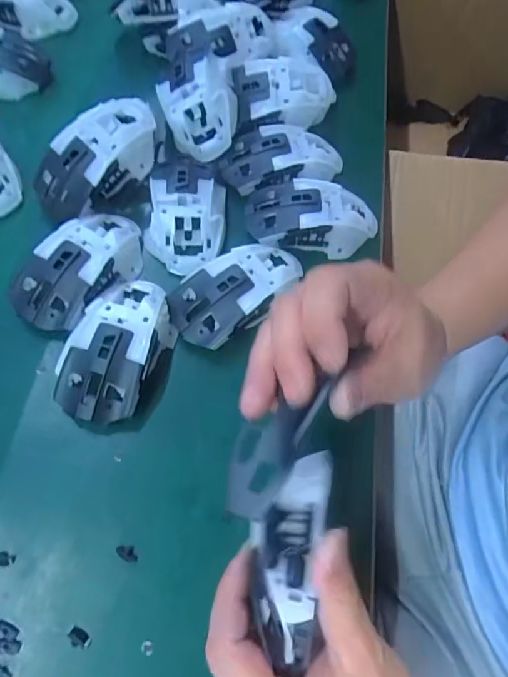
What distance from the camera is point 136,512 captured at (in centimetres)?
30.4

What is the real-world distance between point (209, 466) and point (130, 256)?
0.182 metres

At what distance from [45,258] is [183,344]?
121 millimetres

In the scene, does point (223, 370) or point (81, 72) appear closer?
point (223, 370)

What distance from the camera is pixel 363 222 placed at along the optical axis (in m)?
0.396

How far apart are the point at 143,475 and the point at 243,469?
4.68 inches

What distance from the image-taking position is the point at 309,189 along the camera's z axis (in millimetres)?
390

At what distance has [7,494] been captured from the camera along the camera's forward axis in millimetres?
299

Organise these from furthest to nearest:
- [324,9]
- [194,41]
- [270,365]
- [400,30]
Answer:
1. [400,30]
2. [324,9]
3. [194,41]
4. [270,365]

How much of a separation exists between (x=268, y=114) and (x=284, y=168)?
0.201 ft

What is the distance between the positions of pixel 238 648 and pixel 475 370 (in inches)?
12.98

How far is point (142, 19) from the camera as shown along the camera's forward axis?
1.597 feet

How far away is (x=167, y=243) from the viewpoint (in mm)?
380

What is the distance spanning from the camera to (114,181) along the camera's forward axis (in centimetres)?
39.3

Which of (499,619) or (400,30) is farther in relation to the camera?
(400,30)

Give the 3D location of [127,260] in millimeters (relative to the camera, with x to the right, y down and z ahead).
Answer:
(-103, -64, 381)

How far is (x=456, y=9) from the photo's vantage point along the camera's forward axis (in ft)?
2.261

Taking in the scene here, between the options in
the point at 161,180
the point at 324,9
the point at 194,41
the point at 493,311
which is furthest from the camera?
the point at 324,9

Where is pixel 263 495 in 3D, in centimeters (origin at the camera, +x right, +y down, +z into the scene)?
(0.4, 7.3, 21.6)

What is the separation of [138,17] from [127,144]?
0.211 meters

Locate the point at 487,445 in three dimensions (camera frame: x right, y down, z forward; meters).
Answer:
(0.184, 0.085, 0.368)

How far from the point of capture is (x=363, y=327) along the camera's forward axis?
0.247 meters
